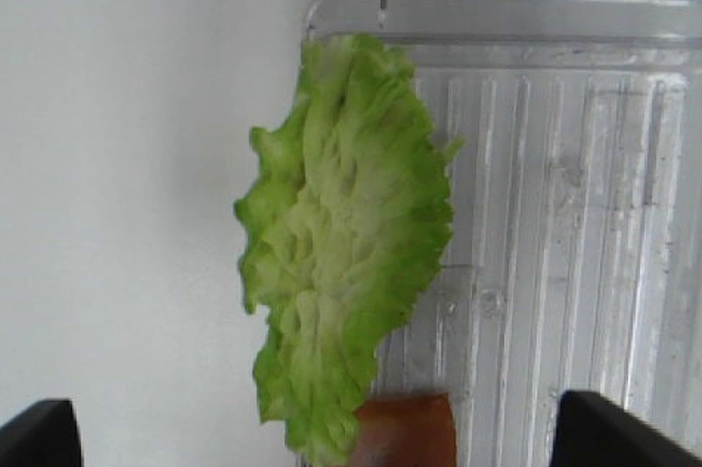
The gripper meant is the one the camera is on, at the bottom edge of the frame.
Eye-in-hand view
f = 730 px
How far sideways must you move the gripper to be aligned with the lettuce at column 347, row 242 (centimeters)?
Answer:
Roughly 1.1 cm to the right for the lettuce at column 347, row 242.
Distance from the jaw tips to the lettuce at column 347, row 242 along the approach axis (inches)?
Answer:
Close to 3.8 in.
